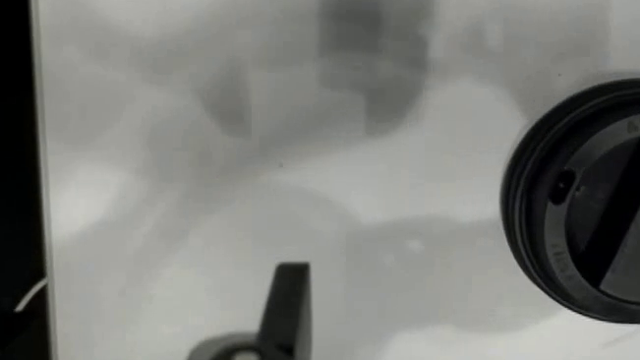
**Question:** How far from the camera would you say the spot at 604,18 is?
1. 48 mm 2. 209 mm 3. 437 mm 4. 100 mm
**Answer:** 2

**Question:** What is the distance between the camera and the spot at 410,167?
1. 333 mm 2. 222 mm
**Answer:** 2

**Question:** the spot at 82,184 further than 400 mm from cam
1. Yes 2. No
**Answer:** 2

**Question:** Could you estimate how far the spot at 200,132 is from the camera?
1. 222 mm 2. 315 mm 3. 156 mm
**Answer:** 1

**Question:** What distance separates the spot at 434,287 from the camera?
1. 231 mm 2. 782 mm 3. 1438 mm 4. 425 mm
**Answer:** 1

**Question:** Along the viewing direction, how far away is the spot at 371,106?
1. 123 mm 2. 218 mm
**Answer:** 2

